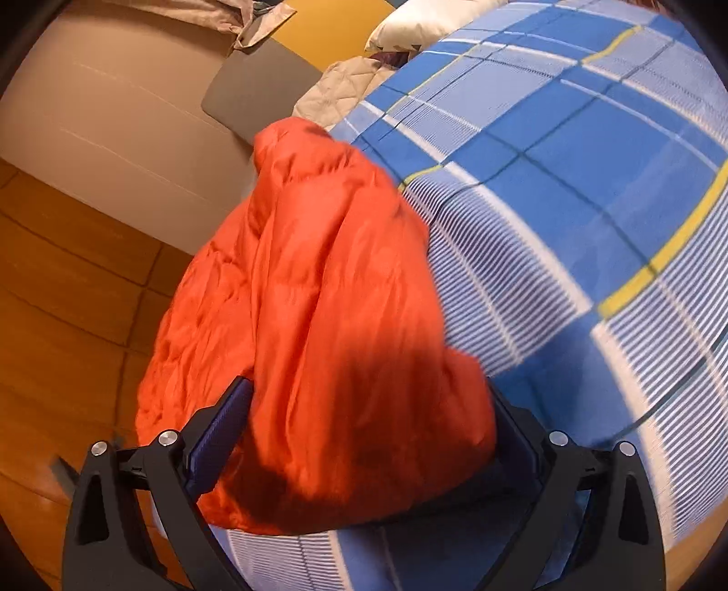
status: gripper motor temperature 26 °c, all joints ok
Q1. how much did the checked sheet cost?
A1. can't tell from the photo

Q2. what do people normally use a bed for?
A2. sleeping or resting on

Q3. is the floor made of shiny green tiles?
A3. no, the floor is brown, not green.

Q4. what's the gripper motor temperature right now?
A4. the gripper motor is at 26 °c.

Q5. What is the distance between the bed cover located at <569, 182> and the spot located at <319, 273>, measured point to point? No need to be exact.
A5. 0.14 m.

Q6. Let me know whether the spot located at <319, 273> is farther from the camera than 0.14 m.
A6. No.

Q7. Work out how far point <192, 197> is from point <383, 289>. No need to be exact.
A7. 1.57 m.

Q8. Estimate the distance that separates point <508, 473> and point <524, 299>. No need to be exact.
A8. 0.07 m.

